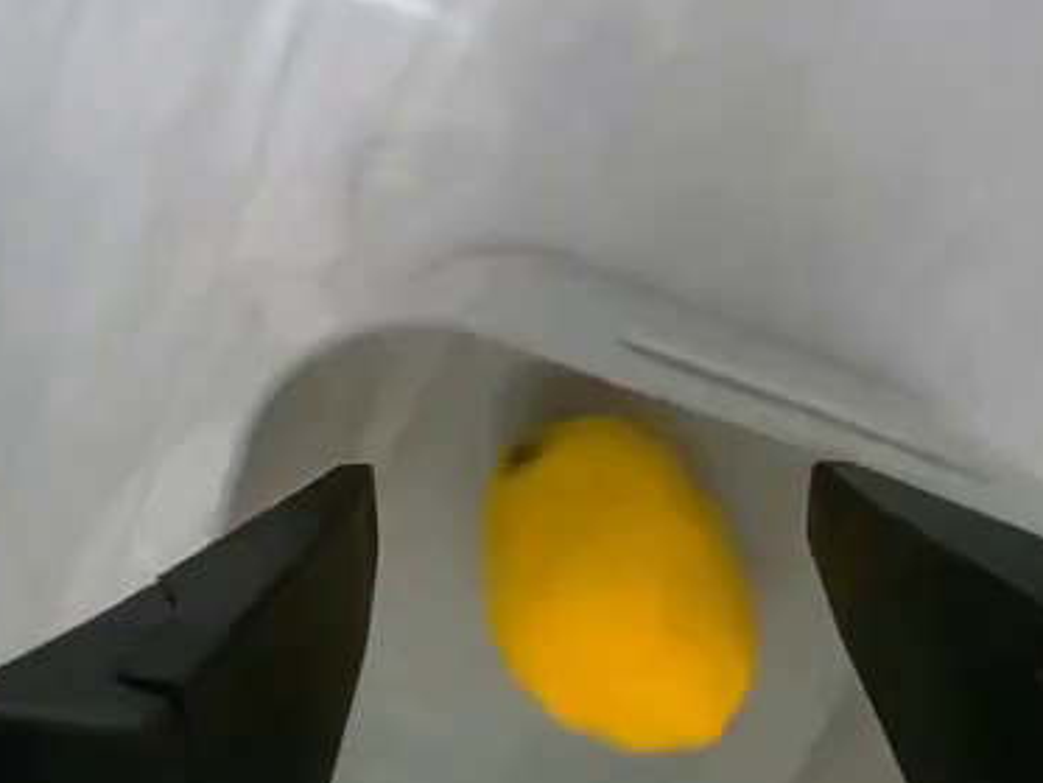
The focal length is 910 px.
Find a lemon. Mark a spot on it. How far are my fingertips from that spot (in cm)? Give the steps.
Where the fingertips would meet: pixel (589, 511), depth ≈ 11.0 cm
Lemon: pixel (616, 583), depth ≈ 15.4 cm
Forward = object depth - fingertip depth = 15.4 - 11.0 = 4.4 cm
Right of the fingertips ≈ 0.9 cm
Down from the fingertips ≈ 2.0 cm
Distance = sqrt(forward^2 + right^2 + down^2) = sqrt(4.4^2 + 0.9^2 + 2.0^2) = 4.9 cm
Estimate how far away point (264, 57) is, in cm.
17.2
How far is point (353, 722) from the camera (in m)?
0.22
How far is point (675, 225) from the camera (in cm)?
17.9
